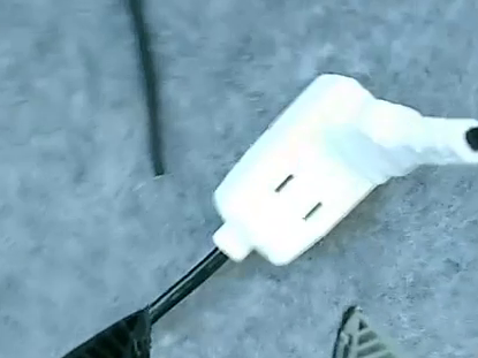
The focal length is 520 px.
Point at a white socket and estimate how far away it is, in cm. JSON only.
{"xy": [297, 185], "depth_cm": 14.1}
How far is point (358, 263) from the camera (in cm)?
17.3
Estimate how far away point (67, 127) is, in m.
0.15
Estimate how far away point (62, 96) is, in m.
0.15
